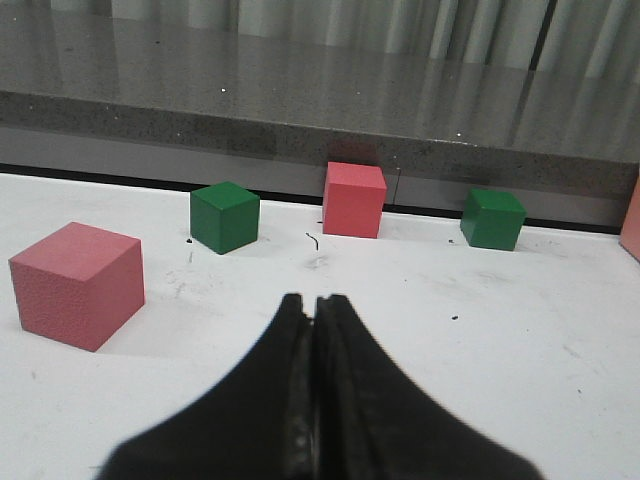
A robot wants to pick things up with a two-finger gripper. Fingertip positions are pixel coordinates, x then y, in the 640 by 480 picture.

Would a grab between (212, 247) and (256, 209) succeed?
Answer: Yes

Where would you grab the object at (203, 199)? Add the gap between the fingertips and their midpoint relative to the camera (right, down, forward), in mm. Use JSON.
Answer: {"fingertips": [[185, 213], [266, 231]], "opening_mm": 84, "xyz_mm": [-94, 4, 481]}

